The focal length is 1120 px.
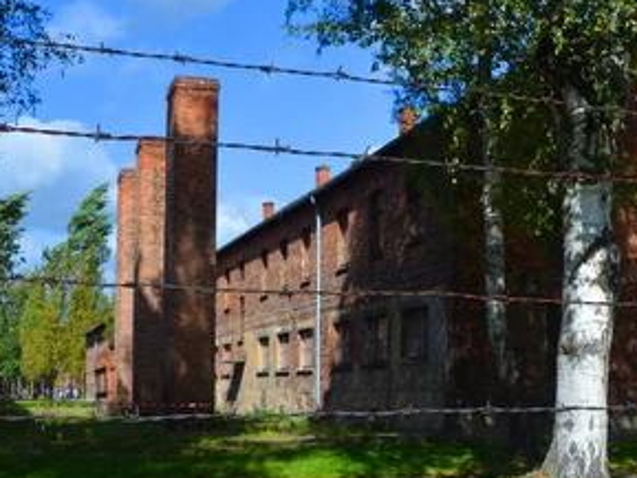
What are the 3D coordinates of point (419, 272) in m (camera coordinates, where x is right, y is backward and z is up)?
(2.48, -27.31, -0.81)

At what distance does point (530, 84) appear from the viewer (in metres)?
16.7

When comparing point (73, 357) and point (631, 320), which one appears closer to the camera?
point (631, 320)

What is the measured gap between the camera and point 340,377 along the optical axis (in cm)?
3282

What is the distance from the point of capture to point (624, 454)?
2234 cm

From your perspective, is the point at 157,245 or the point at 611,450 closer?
the point at 611,450

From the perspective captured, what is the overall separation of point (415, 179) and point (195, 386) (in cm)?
832

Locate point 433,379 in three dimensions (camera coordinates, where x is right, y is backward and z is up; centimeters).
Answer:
(271, -2638, -333)

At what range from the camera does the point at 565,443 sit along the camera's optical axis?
51.2 feet

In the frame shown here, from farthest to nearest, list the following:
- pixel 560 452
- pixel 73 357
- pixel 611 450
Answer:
pixel 73 357 → pixel 611 450 → pixel 560 452

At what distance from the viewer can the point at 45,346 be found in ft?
203

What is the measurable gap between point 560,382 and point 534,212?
5.28 meters

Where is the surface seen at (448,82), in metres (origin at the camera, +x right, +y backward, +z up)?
(1.88, -16.22, 2.26)

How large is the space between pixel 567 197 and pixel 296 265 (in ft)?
74.7

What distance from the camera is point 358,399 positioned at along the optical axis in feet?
102

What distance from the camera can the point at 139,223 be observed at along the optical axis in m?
39.3

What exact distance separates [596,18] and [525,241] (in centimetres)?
1146

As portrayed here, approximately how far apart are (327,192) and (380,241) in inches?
179

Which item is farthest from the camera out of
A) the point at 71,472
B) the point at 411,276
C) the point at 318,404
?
the point at 318,404

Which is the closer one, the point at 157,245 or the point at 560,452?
the point at 560,452

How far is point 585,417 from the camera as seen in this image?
15.6 m

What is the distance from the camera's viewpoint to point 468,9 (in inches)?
608

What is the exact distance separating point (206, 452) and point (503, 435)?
7006 millimetres
